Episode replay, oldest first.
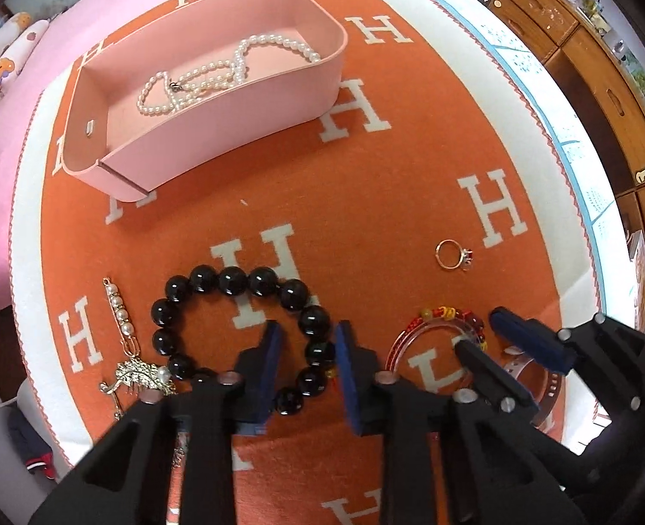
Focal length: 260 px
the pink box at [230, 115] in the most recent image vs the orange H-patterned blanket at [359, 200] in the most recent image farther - the orange H-patterned blanket
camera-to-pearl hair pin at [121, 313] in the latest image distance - 0.122 meters
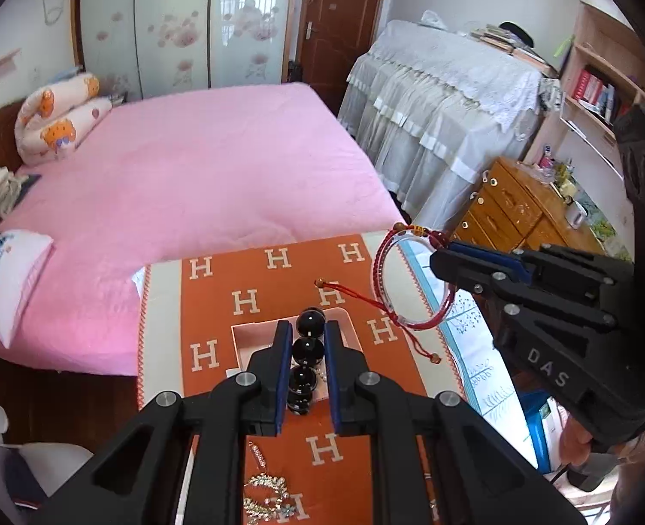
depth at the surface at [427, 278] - 0.530 meters
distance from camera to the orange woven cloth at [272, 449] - 0.299 meters
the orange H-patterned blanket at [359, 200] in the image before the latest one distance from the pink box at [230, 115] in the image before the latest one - 0.079 meters
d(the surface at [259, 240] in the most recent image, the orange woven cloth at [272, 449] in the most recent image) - 0.514 meters
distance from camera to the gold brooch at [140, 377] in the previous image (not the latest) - 0.120 meters
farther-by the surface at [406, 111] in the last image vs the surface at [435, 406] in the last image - 1.258 meters
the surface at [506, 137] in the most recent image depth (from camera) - 0.958 meters
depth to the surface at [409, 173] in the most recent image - 1.487 meters
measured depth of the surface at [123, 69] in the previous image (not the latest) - 0.119 meters
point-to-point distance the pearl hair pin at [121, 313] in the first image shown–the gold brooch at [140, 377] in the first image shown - 0.041 meters
